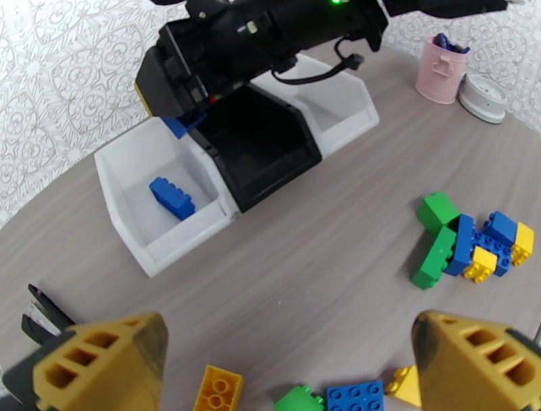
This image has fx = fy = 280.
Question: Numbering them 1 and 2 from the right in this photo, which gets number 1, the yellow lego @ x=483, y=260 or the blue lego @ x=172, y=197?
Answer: the yellow lego

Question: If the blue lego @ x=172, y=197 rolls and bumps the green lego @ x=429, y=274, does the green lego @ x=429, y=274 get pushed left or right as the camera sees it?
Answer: right

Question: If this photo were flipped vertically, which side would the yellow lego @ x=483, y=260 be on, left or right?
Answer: right

